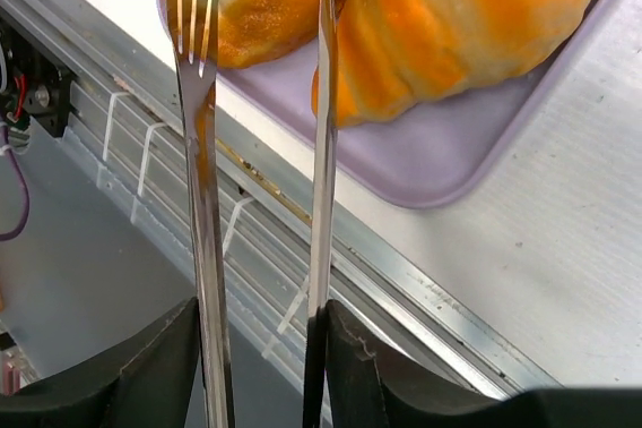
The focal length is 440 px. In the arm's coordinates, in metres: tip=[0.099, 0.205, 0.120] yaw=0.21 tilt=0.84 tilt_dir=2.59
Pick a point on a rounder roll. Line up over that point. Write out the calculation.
Rounder roll: pixel (258, 14)
Spot straight below the gripper: (261, 308)
Error right in the image ≈ -0.047 m
Error up in the image ≈ 0.099 m
Image right, in the arm's axes = (cos(yaw), sin(yaw)) = (cos(0.21), sin(0.21)) = (0.978, 0.208)
Image up, in the arm's axes = (-sin(yaw), cos(yaw)) = (-0.208, 0.978)
Move = error right × image right + error up × image up = -0.047 × (0.978, 0.208) + 0.099 × (-0.208, 0.978) = (-0.067, 0.087) m
Target = tip + move = (0.099, 0.205) + (-0.067, 0.087) = (0.032, 0.292) m
Distance to move = √((-0.067)² + 0.087²) = 0.110 m
Lined up before moving (within 0.02 m)? 0.110 ≥ 0.02, so no
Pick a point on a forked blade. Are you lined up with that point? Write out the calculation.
Forked blade: pixel (194, 152)
Spot straight below the gripper: (261, 308)
Error right in the image ≈ -0.016 m
Error up in the image ≈ 0.051 m
Image right, in the arm's axes = (cos(yaw), sin(yaw)) = (cos(0.21), sin(0.21)) = (0.978, 0.208)
Image up, in the arm's axes = (-sin(yaw), cos(yaw)) = (-0.208, 0.978)
Move = error right × image right + error up × image up = -0.016 × (0.978, 0.208) + 0.051 × (-0.208, 0.978) = (-0.026, 0.047) m
Target = tip + move = (0.099, 0.205) + (-0.026, 0.047) = (0.073, 0.252) m
Distance to move = √((-0.026)² + 0.047²) = 0.054 m
Lined up (within 0.02 m)? 0.054 ≥ 0.02, so no
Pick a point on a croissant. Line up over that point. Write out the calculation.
Croissant: pixel (450, 36)
Spot straight below the gripper: (261, 308)
Error right in the image ≈ 0.031 m
Error up in the image ≈ 0.086 m
Image right, in the arm's axes = (cos(yaw), sin(yaw)) = (cos(0.21), sin(0.21)) = (0.978, 0.208)
Image up, in the arm's axes = (-sin(yaw), cos(yaw)) = (-0.208, 0.978)
Move = error right × image right + error up × image up = 0.031 × (0.978, 0.208) + 0.086 × (-0.208, 0.978) = (0.012, 0.091) m
Target = tip + move = (0.099, 0.205) + (0.012, 0.091) = (0.111, 0.296) m
Distance to move = √(0.012² + 0.091²) = 0.092 m
Lined up before moving (within 0.02 m)? 0.092 ≥ 0.02, so no
